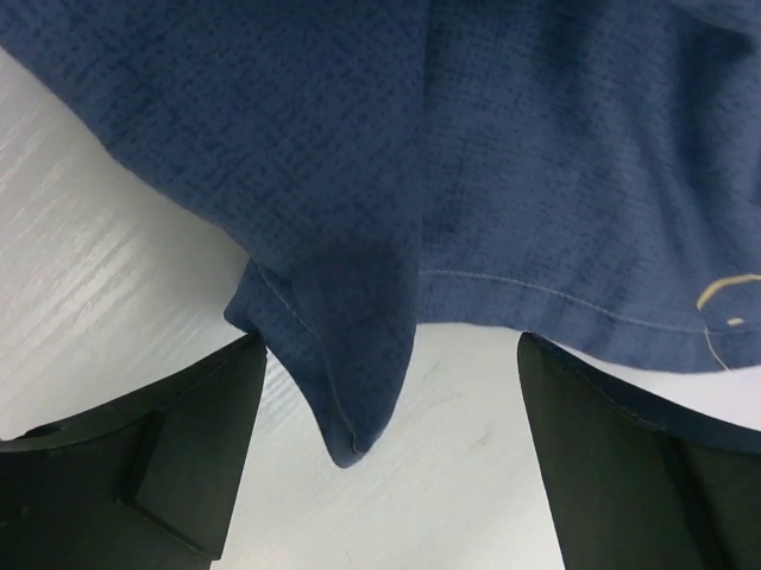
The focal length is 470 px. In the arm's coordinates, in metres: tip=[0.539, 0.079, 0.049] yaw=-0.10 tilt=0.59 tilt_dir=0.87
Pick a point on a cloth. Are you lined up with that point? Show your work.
Cloth: pixel (345, 392)
Going straight down, the gripper lands at: (389, 345)
Gap right in the picture ~ -0.020 m
Gap up in the picture ~ -0.001 m
Picture right, in the arm's axes = (cos(yaw), sin(yaw)) = (cos(-0.10), sin(-0.10)) = (0.995, -0.100)
Picture up, in the arm's axes = (-sin(yaw), cos(yaw)) = (0.100, 0.995)
Move = gap right * picture right + gap up * picture up = -0.020 * (0.995, -0.100) + (-0.001) * (0.100, 0.995) = (-0.020, 0.001) m
New position = tip + move = (0.539, 0.079) + (-0.020, 0.001) = (0.519, 0.080) m
Length of the move = sqrt((-0.020)**2 + 0.001**2) = 0.02002 m
Lined up (within 0.02 m)? 0.02002 >= 0.02, so no
